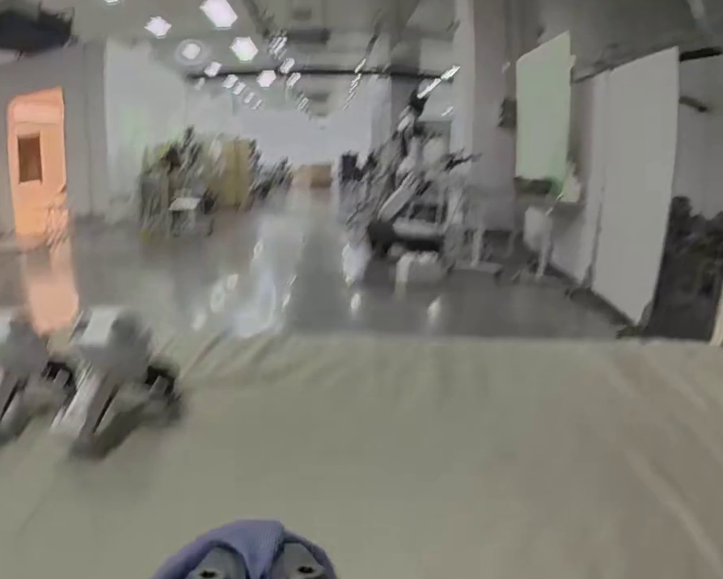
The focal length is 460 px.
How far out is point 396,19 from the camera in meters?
6.569

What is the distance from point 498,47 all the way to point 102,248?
17.997 feet

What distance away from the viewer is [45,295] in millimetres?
3024

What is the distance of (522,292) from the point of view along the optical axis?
139.75 inches

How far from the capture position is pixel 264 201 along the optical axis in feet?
22.055

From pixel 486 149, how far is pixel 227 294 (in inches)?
155.01

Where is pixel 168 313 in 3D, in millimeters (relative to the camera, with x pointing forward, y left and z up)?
(2741, 1224, -141)

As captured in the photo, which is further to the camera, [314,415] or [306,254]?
[306,254]

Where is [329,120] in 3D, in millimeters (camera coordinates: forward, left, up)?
(6798, 407, 2602)

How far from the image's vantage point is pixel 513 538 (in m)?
0.455

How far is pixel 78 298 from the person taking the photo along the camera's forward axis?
298.0 cm

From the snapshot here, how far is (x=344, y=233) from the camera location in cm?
544.9

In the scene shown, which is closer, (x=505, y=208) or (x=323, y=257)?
(x=323, y=257)

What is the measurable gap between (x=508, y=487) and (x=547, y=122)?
4000 mm

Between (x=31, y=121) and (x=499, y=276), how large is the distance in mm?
6845

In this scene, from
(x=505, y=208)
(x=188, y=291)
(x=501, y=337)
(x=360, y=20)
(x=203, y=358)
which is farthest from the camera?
(x=360, y=20)

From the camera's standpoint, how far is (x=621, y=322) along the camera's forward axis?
116.33 inches

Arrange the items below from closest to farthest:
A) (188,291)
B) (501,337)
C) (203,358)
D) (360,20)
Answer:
(203,358), (501,337), (188,291), (360,20)

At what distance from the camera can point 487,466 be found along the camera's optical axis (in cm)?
58.8

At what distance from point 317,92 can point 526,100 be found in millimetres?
3580

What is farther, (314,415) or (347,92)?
(347,92)

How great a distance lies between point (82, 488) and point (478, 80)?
607.7 centimetres

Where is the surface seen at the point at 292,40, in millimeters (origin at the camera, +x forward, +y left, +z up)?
(6697, 921, 4013)
